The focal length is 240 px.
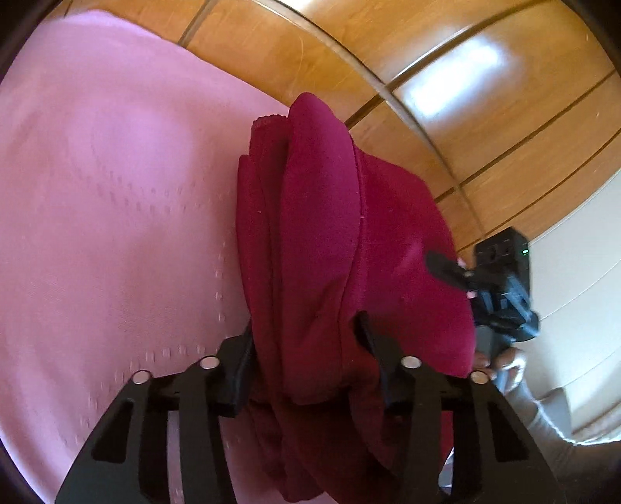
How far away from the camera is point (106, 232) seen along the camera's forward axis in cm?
8.6

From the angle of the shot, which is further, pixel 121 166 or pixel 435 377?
pixel 121 166

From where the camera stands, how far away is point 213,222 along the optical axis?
14.1 cm

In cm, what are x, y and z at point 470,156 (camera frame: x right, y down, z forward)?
(45.4, -29.2, 52.3)

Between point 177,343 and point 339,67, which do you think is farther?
point 339,67

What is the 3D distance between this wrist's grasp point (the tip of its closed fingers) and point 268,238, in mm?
52

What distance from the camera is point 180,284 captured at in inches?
4.18

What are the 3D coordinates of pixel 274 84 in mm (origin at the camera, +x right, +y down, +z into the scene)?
(-69, -339, 373)

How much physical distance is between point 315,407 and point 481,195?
2.779 ft

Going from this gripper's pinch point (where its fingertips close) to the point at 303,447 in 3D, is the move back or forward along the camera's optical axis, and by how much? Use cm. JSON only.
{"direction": "back", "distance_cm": 4.2}

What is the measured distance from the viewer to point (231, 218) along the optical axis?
6.02 inches

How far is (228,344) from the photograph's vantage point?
0.09 meters

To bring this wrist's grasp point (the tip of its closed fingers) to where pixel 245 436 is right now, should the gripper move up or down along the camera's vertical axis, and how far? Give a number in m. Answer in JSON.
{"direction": "down", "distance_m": 0.047}

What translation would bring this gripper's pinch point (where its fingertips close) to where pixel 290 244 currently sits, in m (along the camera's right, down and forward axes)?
(-0.010, -0.042, -0.009)

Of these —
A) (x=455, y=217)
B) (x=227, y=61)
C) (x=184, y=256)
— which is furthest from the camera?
(x=455, y=217)

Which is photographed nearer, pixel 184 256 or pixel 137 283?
pixel 137 283

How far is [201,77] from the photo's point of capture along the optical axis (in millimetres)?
226

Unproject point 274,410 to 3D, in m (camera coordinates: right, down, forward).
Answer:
(-0.017, 0.072, 0.097)

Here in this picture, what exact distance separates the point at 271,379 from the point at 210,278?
6.1 centimetres

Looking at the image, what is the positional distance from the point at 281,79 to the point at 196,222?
400mm

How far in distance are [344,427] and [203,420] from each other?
7.8cm

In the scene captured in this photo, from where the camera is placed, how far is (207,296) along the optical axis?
4.49 inches

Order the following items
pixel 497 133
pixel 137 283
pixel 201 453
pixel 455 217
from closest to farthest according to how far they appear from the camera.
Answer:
1. pixel 201 453
2. pixel 137 283
3. pixel 497 133
4. pixel 455 217

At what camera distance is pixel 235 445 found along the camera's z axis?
0.08 m

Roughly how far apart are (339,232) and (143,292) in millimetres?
103

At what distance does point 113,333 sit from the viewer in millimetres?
71

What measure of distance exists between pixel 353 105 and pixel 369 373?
19.88 inches
